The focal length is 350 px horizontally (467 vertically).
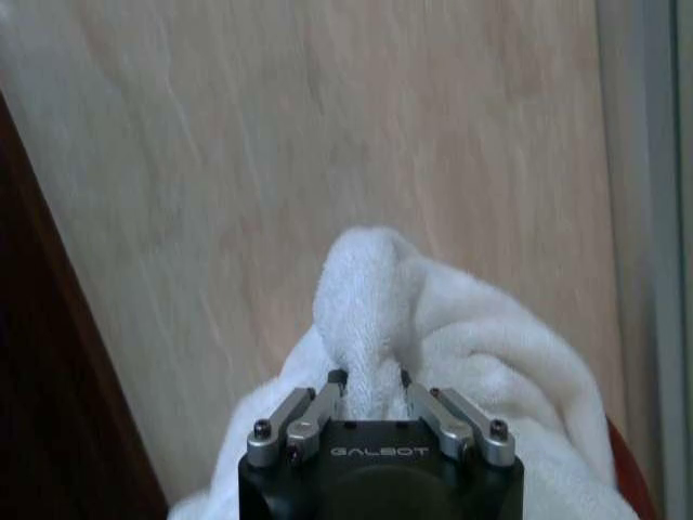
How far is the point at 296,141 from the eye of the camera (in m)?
0.270

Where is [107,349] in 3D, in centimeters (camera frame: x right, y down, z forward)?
(-20.2, 5.3, 28.6)

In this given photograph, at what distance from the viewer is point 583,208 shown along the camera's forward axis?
0.293m

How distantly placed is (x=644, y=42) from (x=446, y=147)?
0.143 meters

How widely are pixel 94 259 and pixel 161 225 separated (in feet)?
0.191

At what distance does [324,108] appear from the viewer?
0.267m

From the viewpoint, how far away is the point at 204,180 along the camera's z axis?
27.1 centimetres

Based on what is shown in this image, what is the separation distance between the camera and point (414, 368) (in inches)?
7.93

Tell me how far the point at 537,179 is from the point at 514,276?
0.208ft

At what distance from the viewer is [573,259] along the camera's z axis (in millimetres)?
299

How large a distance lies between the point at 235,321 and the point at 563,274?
0.283 metres

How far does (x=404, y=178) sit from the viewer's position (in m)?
0.279

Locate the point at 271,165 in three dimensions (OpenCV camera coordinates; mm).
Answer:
(-63, -58, 272)

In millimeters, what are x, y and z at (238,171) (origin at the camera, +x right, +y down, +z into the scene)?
(-88, -54, 271)

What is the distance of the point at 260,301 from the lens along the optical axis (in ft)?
0.948

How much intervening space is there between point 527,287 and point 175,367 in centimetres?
30.7

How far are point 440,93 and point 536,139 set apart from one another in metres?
0.085

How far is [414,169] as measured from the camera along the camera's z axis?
27.9 cm
